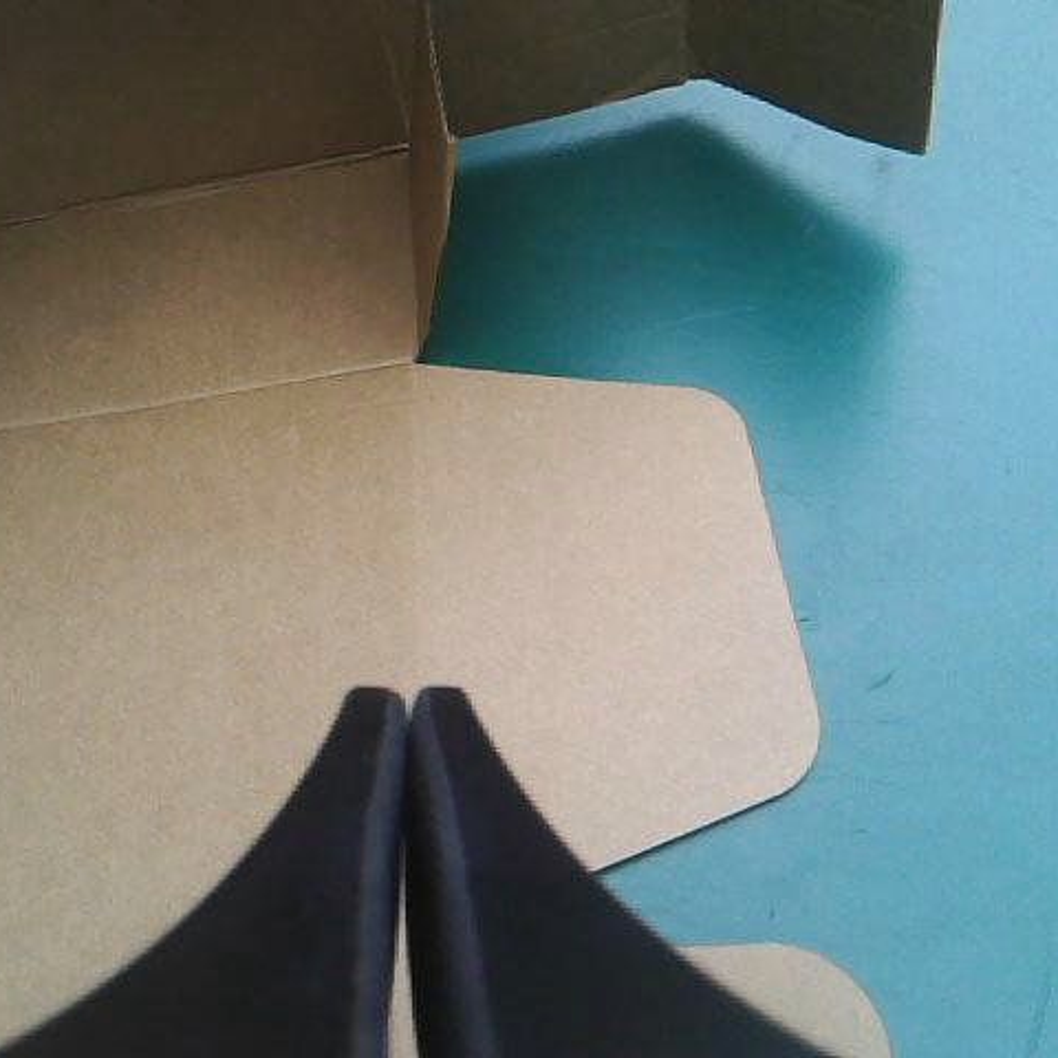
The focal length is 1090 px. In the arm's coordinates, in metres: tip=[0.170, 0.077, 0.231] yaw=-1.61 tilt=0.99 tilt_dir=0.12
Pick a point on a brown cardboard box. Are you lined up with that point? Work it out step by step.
Brown cardboard box: at (93, 474)
Going straight down, the gripper lands at: (550, 1002)
Gap right in the image: about -0.135 m
Gap up in the image: about 0.157 m
Image right, in the arm's axes = (cos(yaw), sin(yaw)) = (cos(-1.61), sin(-1.61)) = (-0.039, -0.999)
Image up, in the arm's axes = (-sin(yaw), cos(yaw)) = (0.999, -0.039)
Move = gap right * image right + gap up * image up = -0.135 * (-0.039, -0.999) + 0.157 * (0.999, -0.039) = (0.162, 0.129) m
Goal = tip + move = (0.170, 0.077) + (0.162, 0.129) = (0.332, 0.206) m
Length of the move = sqrt(0.162^2 + 0.129^2) = 0.207 m
Lined up (within 0.02 m)? 0.207 >= 0.02, so no
